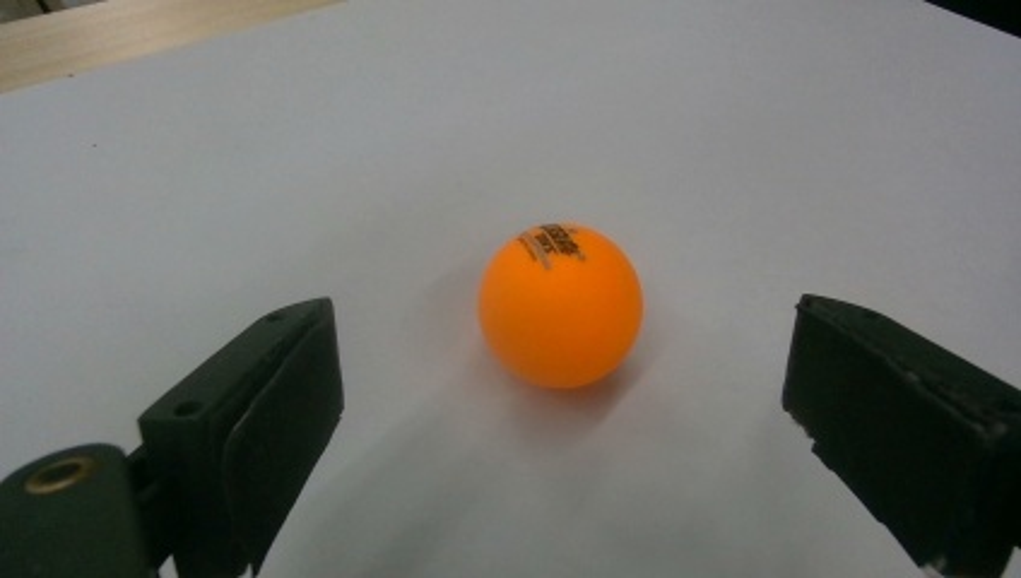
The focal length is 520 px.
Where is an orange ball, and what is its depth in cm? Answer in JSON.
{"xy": [562, 287], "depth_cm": 11.3}
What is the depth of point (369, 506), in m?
0.118
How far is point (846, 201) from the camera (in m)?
0.196
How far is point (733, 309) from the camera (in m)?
0.160
